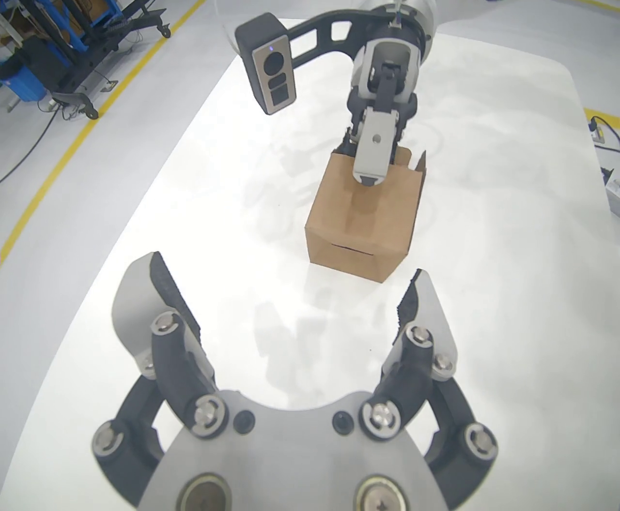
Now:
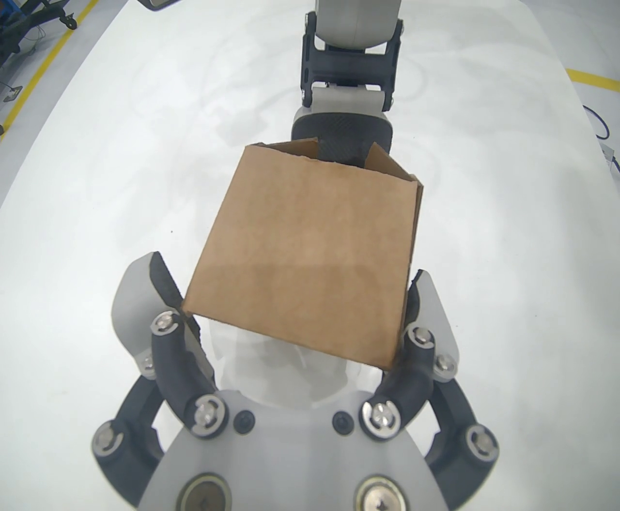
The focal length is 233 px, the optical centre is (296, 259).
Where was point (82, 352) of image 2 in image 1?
[214, 268]
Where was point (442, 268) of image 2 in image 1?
[458, 254]
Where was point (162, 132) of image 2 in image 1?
[276, 142]
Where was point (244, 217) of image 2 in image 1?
[348, 192]
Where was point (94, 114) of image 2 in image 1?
[229, 122]
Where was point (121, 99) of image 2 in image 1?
[248, 115]
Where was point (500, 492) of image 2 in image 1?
[482, 406]
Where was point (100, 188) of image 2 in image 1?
[233, 172]
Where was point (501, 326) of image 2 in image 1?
[494, 297]
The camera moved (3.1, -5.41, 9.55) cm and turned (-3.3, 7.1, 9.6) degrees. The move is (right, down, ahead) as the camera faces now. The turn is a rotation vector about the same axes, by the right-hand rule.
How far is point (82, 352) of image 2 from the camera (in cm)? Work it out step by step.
In image 1: (214, 268)
Lens distortion: too large to triangulate
Depth ≈ 15.9 cm
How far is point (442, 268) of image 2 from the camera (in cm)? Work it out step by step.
In image 1: (458, 254)
Lens distortion: small
Without the rotation = (458, 254) rotated by (3.3, -7.1, -9.6) degrees = (415, 219)
Shift in y = 219 − 268 = -49 px
Pixels from centre = 219 − 259 = -40 px
Depth = (focal length × move down − pixels from centre × move ahead) / shift = (233 × (-5.41) − (-40) × 9.55) / (-49) = (-1260.53 − (-382)) / (-49) = -878.53 / (-49) = 17.9 cm
